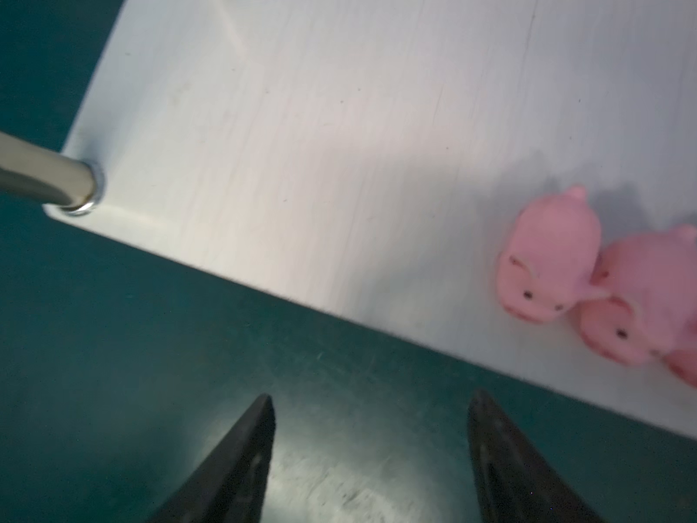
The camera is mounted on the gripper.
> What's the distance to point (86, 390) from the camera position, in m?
Somewhere near 0.228 m.
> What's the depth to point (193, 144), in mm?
Close to 158 mm.
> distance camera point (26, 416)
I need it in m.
About 0.234 m.
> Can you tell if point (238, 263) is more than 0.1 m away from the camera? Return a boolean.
True
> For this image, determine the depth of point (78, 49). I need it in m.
Point (78, 49) sits about 0.261 m away.
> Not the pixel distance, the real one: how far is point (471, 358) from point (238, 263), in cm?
11.7 cm or so.
